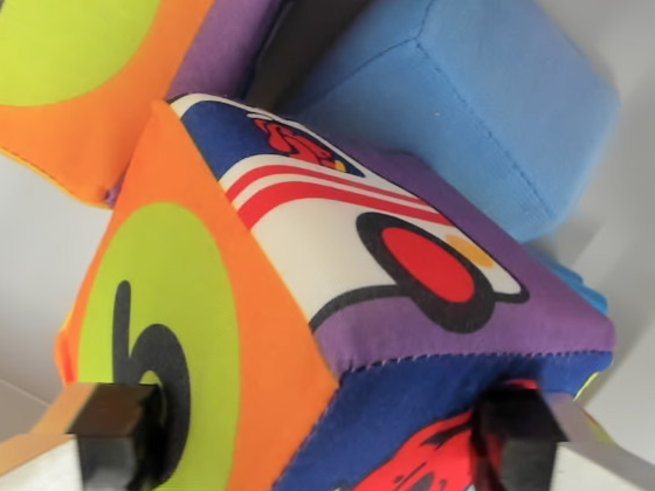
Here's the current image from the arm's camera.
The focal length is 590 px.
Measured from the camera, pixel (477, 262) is 4.3 in away.
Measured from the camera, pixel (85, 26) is 4.7 in away.
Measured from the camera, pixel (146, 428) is 3.7 in away.
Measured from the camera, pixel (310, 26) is 7.5 in away.
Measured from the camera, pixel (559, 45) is 6.8 in away.
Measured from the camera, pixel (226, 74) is 5.0 in away.
